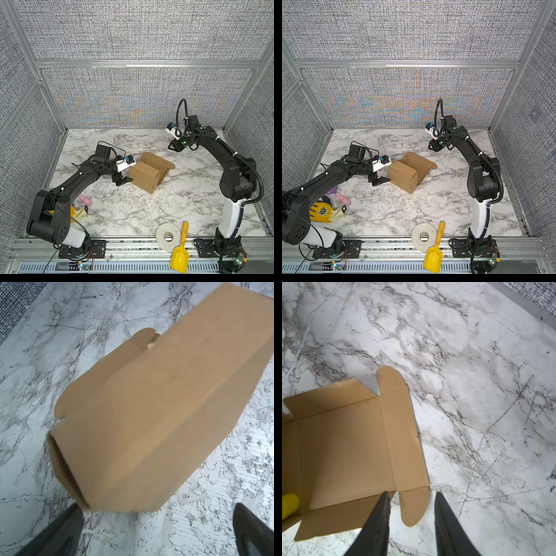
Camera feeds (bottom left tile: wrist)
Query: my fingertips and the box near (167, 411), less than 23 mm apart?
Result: No
